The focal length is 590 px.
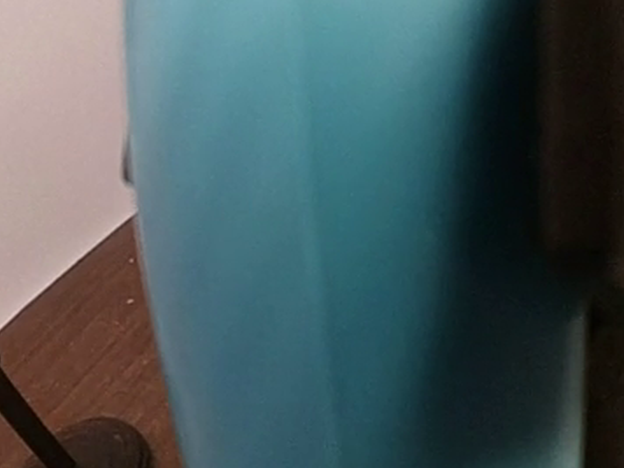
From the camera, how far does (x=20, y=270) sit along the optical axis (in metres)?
0.642

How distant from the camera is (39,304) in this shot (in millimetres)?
610

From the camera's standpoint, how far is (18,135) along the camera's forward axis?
637 millimetres

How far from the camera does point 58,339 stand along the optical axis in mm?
528

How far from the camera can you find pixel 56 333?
0.537 meters

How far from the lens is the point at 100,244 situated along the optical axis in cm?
69.7

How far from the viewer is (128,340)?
48.7 centimetres

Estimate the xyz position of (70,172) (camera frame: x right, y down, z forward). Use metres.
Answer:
(-0.303, -0.077, 0.699)

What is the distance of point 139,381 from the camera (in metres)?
0.431

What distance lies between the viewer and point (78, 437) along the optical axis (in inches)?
14.35
